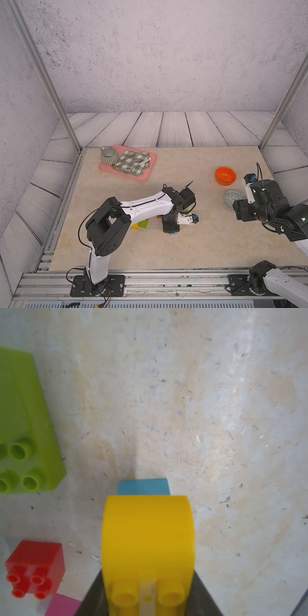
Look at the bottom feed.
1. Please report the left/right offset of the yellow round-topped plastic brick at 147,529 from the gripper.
0.002 m to the right
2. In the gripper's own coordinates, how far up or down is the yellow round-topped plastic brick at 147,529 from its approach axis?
0.040 m up
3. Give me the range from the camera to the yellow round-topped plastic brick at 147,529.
Approximately 0.065 m
